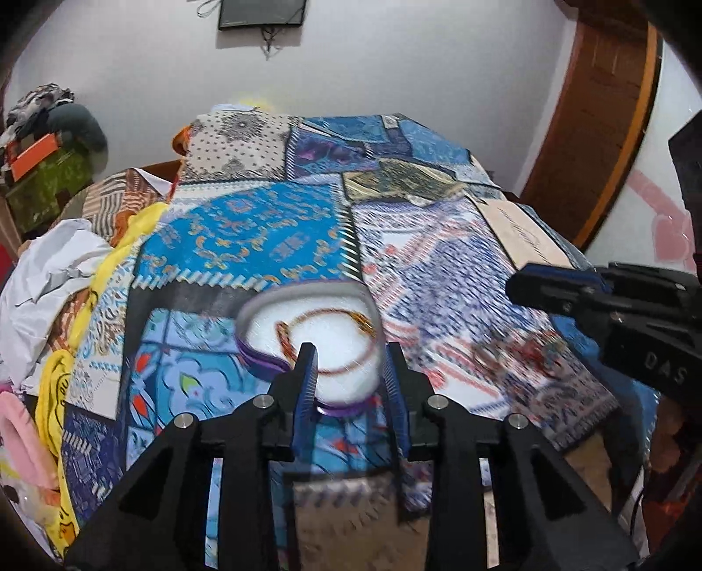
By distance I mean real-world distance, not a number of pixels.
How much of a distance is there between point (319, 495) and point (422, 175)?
0.520 m

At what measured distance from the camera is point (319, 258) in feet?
0.838

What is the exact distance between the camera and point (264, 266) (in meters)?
0.239

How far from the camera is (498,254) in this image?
246mm

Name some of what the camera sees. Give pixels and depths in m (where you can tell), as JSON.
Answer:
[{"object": "purple heart-shaped jewelry box", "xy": [263, 365], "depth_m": 0.152}, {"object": "thin red-gold bracelet", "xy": [334, 319]}, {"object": "patchwork bedspread", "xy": [263, 229], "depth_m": 0.269}]

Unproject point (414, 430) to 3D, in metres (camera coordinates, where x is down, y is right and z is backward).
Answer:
(0.043, 0.018, -0.068)

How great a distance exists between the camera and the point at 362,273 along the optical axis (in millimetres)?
255

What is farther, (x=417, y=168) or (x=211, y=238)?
(x=417, y=168)

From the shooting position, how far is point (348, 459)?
0.134 m

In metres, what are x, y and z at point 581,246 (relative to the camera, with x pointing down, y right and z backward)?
(-0.178, 1.109, -0.943)

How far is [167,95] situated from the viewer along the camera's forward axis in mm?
859

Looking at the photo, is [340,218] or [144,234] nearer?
[340,218]

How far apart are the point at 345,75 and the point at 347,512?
1.546 meters

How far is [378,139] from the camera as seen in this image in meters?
0.684

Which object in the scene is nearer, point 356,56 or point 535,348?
point 535,348

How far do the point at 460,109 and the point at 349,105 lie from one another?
0.727 m

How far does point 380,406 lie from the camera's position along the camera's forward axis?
0.539 feet
